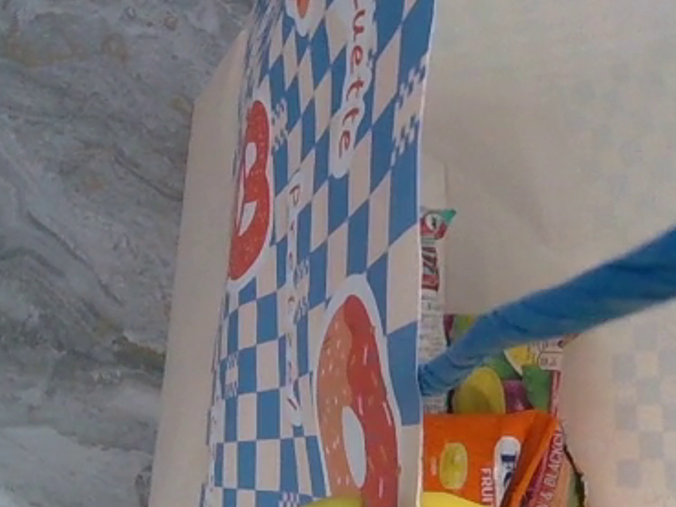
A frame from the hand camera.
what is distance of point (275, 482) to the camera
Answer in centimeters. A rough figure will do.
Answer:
Around 16 centimeters.
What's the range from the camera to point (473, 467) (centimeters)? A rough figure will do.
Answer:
Looks like 28 centimeters.
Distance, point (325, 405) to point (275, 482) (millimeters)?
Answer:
Close to 42 millimeters.
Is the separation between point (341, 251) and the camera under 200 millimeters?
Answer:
Yes.
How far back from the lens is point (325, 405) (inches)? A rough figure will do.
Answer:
The depth is 5 inches.
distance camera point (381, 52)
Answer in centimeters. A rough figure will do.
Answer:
It's about 11 centimeters away.
